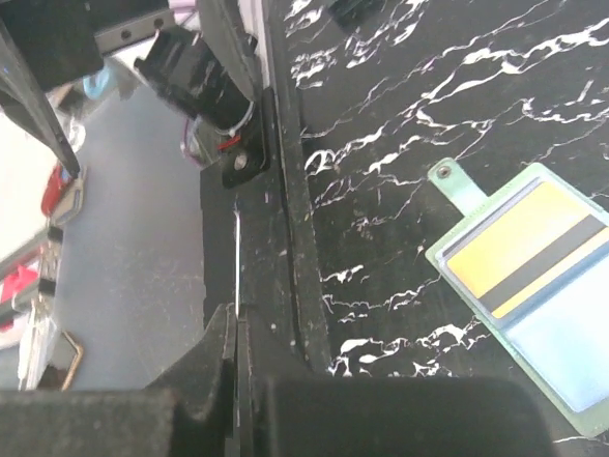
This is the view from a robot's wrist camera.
The tan credit card at pixel x=545, y=232 measures 6cm across.
The tan credit card at pixel x=545, y=232 lies at roughly 29cm from the camera.
